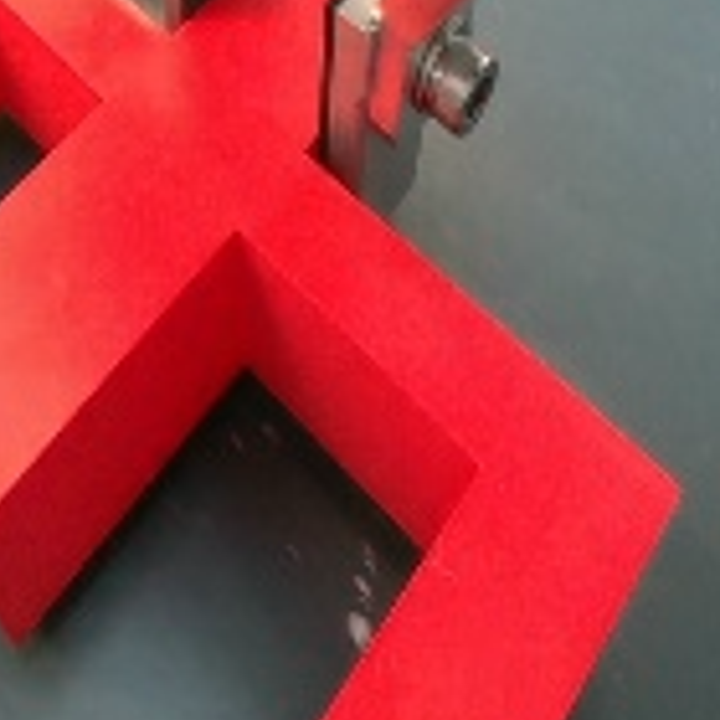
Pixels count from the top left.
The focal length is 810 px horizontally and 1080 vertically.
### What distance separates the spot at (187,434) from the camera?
13.6 cm.

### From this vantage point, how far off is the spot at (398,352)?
11.9 cm.

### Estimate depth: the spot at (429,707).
10.1 cm.

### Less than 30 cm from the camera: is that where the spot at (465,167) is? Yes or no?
Yes.

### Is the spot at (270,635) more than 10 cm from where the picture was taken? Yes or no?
Yes.

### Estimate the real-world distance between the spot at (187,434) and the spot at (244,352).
1.4 cm.

